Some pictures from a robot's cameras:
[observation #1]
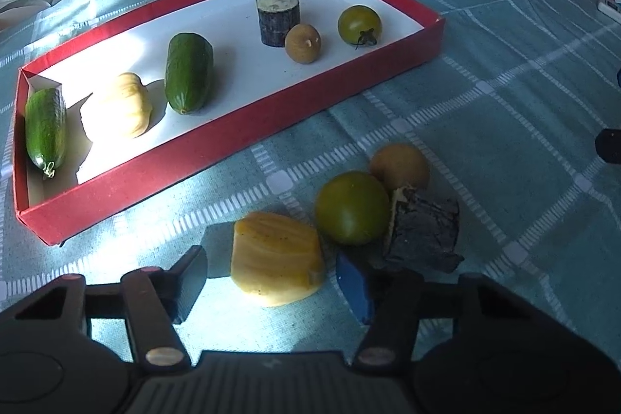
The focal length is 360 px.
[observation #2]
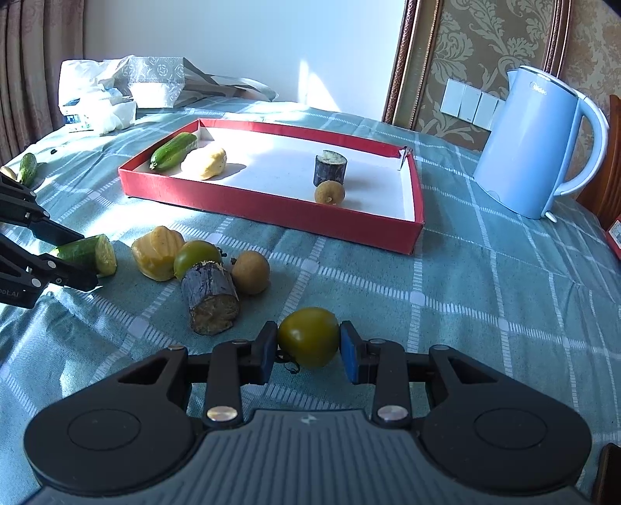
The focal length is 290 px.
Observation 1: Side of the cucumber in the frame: left.
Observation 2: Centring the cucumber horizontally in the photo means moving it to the right.
